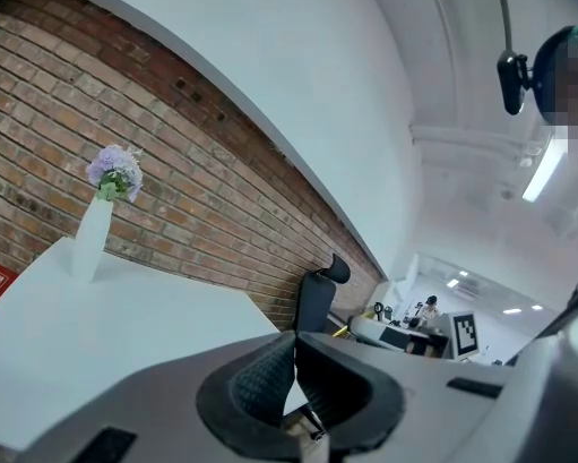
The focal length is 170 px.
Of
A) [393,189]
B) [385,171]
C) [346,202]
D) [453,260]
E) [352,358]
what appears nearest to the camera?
[352,358]

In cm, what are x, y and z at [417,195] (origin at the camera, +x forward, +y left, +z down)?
(238.4, -210.0, -63.5)

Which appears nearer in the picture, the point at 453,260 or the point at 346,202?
the point at 346,202

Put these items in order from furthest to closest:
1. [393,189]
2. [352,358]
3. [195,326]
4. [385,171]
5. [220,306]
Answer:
[393,189] > [385,171] > [220,306] > [195,326] > [352,358]

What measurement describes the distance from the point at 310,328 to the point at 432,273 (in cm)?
559.0

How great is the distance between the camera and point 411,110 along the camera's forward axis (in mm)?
1444

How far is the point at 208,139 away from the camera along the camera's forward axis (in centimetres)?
58.5

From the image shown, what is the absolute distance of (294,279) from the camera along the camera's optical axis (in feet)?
3.69

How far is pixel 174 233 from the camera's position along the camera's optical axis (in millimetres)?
589

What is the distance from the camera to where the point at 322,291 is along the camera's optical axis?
3.850 feet

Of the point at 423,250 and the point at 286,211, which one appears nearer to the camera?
the point at 286,211

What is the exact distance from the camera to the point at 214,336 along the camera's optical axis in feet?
1.35

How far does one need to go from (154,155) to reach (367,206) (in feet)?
4.23

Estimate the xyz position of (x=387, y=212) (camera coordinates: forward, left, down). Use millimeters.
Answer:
(1567, -982, -207)

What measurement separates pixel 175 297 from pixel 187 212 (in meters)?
0.31

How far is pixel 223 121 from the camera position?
59.6 centimetres

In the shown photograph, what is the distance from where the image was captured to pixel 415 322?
209 millimetres

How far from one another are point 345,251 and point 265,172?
105.9 centimetres

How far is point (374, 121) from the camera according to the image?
1.02 meters

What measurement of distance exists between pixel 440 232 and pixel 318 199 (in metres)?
2.81

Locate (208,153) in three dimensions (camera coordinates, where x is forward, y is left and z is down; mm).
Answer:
(600, 306, -302)

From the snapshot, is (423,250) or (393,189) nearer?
(393,189)

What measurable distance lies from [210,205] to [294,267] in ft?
2.15
